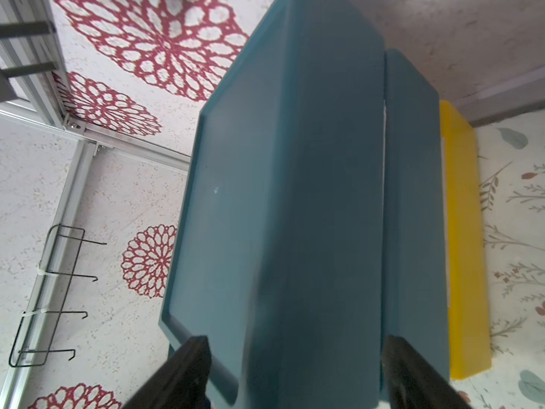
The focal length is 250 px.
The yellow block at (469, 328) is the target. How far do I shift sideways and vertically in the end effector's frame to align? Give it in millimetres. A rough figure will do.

Right: 127 millimetres; down: 69 millimetres

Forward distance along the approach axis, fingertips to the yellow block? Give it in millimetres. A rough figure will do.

68 millimetres

